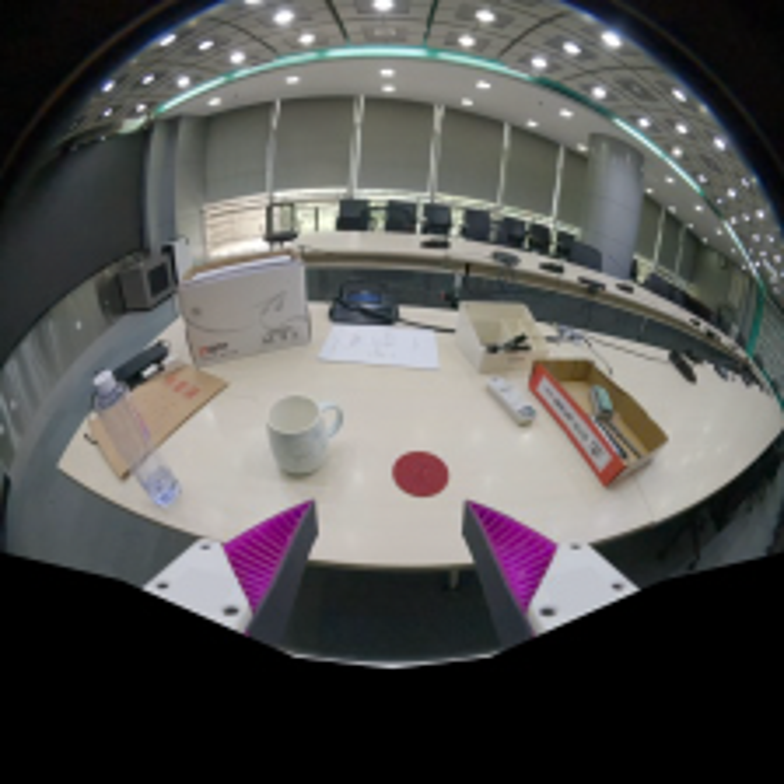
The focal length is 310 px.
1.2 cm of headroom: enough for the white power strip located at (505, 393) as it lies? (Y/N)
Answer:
N
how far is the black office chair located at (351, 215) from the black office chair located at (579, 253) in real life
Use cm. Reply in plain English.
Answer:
In the real scene, the black office chair located at (579, 253) and the black office chair located at (351, 215) are separated by 324.6 cm, point to point.
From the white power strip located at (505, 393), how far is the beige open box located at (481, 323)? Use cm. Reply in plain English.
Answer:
The actual distance between the white power strip located at (505, 393) and the beige open box located at (481, 323) is close to 23.2 cm.
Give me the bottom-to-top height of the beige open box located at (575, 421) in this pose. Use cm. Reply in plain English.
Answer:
The beige open box located at (575, 421) stands 7.2 cm high.
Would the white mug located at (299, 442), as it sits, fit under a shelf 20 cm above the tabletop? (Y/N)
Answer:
Y
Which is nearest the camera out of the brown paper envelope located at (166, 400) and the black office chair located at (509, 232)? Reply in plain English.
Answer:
Between the brown paper envelope located at (166, 400) and the black office chair located at (509, 232), the one that comes first in depth is the brown paper envelope.
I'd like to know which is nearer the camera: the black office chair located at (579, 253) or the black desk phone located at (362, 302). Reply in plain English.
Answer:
Between the black office chair located at (579, 253) and the black desk phone located at (362, 302), the lens is nearest to the black desk phone.
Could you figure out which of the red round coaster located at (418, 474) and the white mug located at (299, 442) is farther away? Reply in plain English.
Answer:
Out of the red round coaster located at (418, 474) and the white mug located at (299, 442), the one further from the camera is the red round coaster.
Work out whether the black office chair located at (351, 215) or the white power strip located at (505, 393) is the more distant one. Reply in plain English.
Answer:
Of the black office chair located at (351, 215) and the white power strip located at (505, 393), the one farther from the camera is the black office chair.
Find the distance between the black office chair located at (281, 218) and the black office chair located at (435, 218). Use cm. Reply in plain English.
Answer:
The black office chair located at (281, 218) and the black office chair located at (435, 218) sit about 256.9 cm from each other.
